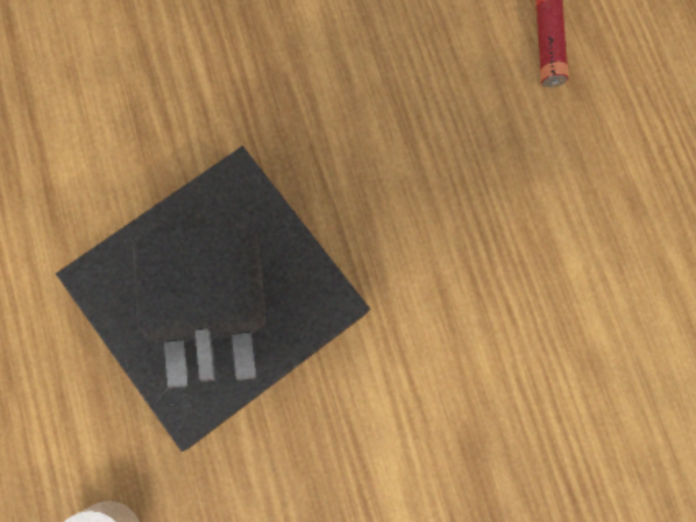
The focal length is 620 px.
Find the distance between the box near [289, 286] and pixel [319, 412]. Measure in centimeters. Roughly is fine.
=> 5 centimetres
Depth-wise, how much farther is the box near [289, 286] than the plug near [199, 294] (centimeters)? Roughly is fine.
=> 4 centimetres
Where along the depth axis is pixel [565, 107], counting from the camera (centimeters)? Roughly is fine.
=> 27 centimetres
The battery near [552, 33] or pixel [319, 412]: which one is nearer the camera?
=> pixel [319, 412]
